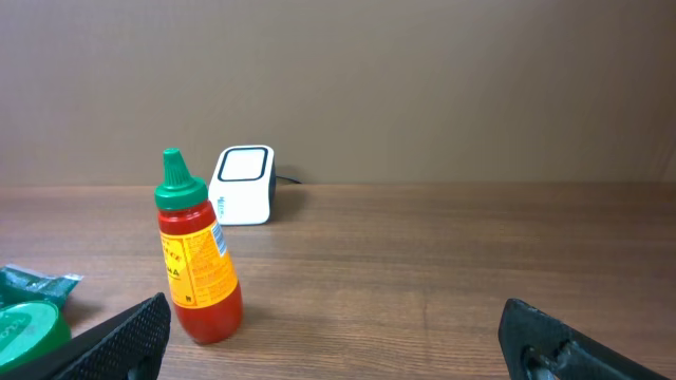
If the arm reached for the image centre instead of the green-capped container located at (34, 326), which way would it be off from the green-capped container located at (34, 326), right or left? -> right
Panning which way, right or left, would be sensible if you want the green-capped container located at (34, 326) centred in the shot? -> left
